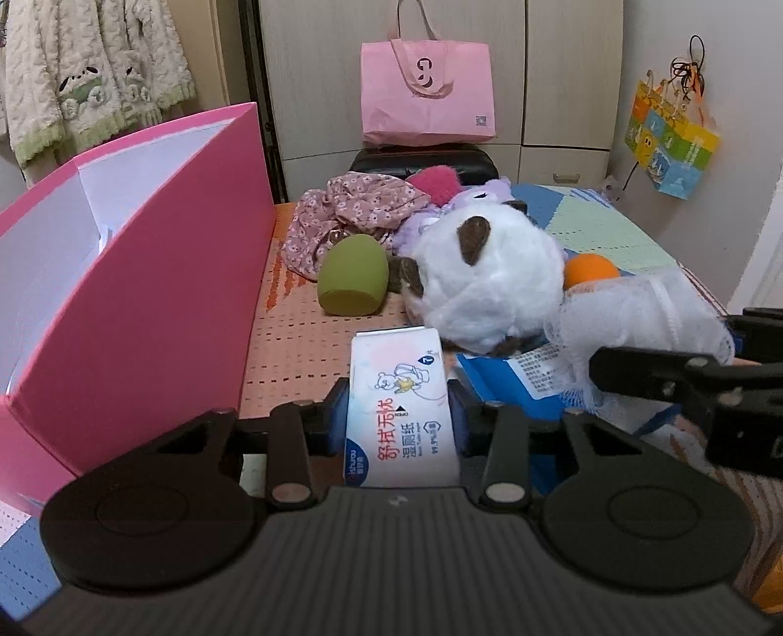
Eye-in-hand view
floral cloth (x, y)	(x=353, y=215)
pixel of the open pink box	(x=147, y=274)
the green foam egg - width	0.040 m
